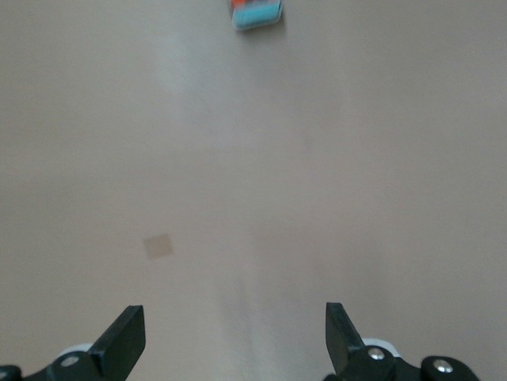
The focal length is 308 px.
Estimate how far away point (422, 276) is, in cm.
33.7
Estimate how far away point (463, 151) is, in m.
0.333
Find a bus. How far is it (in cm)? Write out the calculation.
Position in the image: (256, 13)
Edges: (232, 15), (281, 15)
Size in pixels = 281 - 232 = 49 px
Physical size ≈ 5.3 cm
Depth = focal length × physical size / size in pixels = 308 × 5.3 / 49 = 33.3 cm
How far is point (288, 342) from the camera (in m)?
0.339
